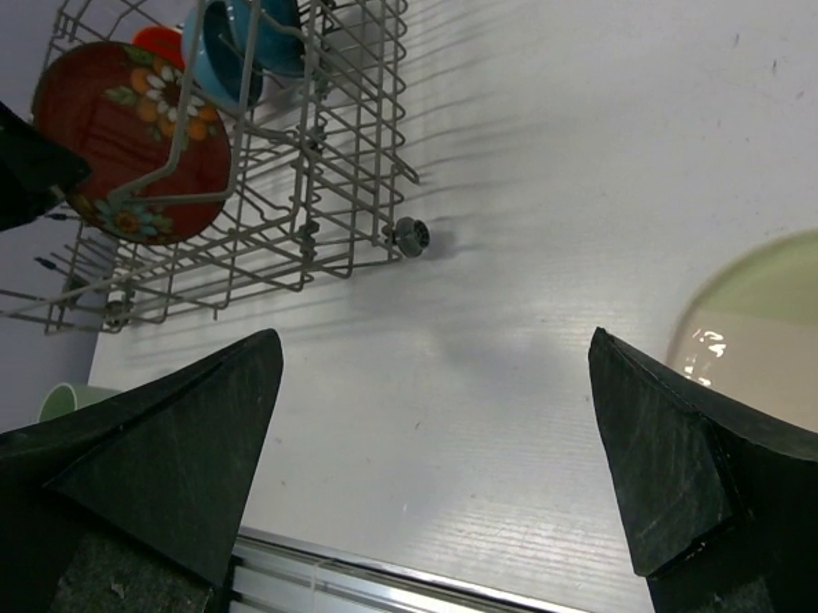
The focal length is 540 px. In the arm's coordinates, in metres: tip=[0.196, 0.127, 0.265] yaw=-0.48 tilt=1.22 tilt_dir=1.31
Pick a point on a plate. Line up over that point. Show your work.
Plate: pixel (781, 334)
Going straight down, the gripper lands at: (649, 402)
Error right in the picture: about 0.084 m
Error up in the picture: about 0.037 m
Picture right, in the arm's axes = (cos(yaw), sin(yaw)) = (cos(-0.48), sin(-0.48)) = (0.887, -0.462)
Picture up, in the arm's axes = (-sin(yaw), cos(yaw)) = (0.462, 0.887)
Move = error right * picture right + error up * picture up = 0.084 * (0.887, -0.462) + 0.037 * (0.462, 0.887) = (0.092, -0.006) m
Goal = tip + move = (0.196, 0.127) + (0.092, -0.006) = (0.288, 0.121) m
Distance to move = sqrt(0.092^2 + (-0.006)^2) = 0.092 m
Already lined up (within 0.02 m)? 0.092 >= 0.02, so no
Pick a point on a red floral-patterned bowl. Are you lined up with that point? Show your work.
Red floral-patterned bowl: pixel (105, 99)
Going straight down, the gripper lands at: (649, 402)
Error right in the picture: about -0.322 m
Error up in the picture: about 0.218 m
Picture right, in the arm's axes = (cos(yaw), sin(yaw)) = (cos(-0.48), sin(-0.48)) = (0.887, -0.462)
Picture up, in the arm's axes = (-sin(yaw), cos(yaw)) = (0.462, 0.887)
Move = error right * picture right + error up * picture up = -0.322 * (0.887, -0.462) + 0.218 * (0.462, 0.887) = (-0.185, 0.342) m
Goal = tip + move = (0.196, 0.127) + (-0.185, 0.342) = (0.011, 0.469) m
Distance to move = sqrt((-0.185)^2 + 0.342^2) = 0.389 m
Lined up (within 0.02 m)? 0.389 >= 0.02, so no
